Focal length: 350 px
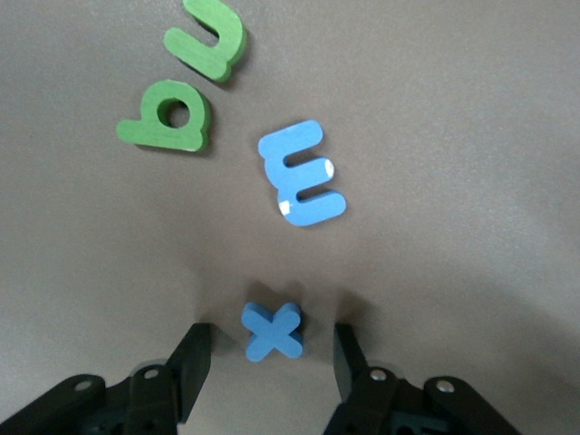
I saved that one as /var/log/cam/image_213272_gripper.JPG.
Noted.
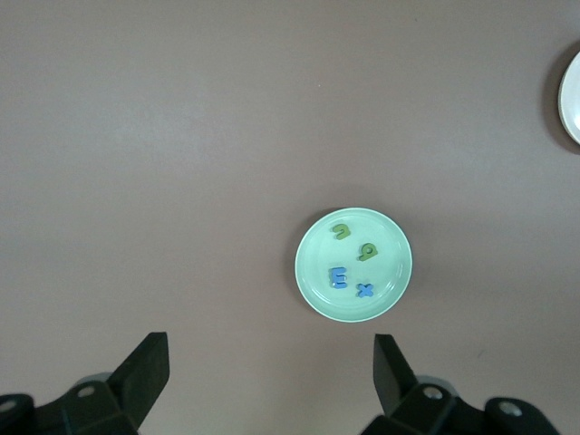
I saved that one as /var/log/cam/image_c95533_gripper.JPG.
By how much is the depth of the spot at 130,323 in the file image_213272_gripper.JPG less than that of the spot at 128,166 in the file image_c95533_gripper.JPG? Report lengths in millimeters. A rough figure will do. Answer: 424 mm
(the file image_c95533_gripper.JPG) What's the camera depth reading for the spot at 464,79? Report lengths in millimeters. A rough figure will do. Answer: 583 mm
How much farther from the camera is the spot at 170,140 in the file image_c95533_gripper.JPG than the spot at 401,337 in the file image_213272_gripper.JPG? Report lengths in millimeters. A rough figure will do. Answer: 426 mm
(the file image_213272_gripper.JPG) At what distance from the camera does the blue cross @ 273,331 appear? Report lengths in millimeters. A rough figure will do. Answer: 143 mm
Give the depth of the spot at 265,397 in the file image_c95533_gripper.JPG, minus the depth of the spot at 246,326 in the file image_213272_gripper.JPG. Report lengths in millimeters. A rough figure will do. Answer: 508 mm
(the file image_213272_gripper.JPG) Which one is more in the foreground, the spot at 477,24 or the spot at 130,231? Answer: the spot at 477,24
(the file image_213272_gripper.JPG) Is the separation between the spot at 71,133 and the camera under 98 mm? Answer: no
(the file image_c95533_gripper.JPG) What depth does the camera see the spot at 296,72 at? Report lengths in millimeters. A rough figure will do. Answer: 569 mm
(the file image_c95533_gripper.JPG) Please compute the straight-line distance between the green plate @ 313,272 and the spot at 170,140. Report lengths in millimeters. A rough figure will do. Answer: 325 mm
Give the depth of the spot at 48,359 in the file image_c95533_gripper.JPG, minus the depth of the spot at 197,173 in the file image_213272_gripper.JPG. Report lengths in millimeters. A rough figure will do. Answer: 482 mm
